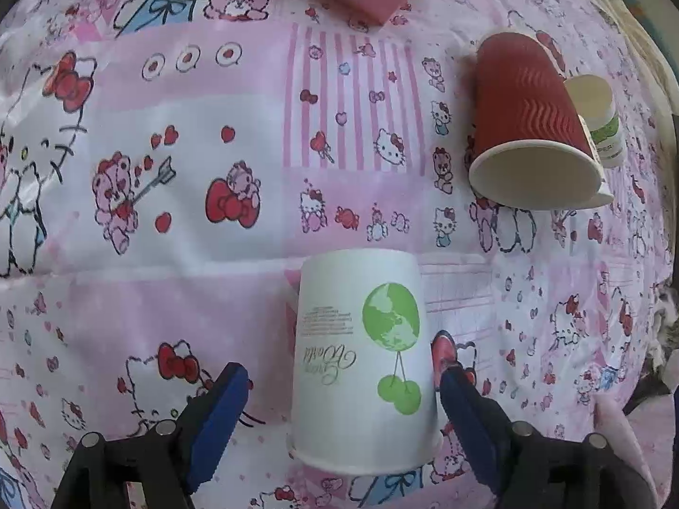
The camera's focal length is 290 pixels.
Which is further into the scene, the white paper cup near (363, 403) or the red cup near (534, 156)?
red cup

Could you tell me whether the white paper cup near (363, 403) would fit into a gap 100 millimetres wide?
yes

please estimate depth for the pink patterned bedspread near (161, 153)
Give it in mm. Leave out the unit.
110

